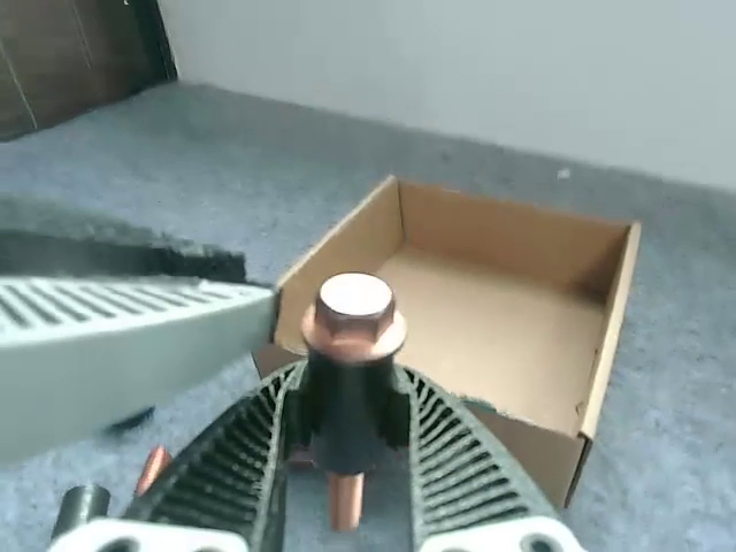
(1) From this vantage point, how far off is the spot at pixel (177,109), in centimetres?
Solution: 60.8 centimetres.
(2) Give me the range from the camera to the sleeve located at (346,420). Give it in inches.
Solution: 4.3 inches.
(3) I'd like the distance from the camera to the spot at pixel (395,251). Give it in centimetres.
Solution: 35.2 centimetres.
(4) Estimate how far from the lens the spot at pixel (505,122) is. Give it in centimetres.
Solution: 47.1 centimetres.
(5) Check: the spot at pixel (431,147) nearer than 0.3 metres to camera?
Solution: No.
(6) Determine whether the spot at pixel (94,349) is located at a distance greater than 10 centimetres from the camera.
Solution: No.
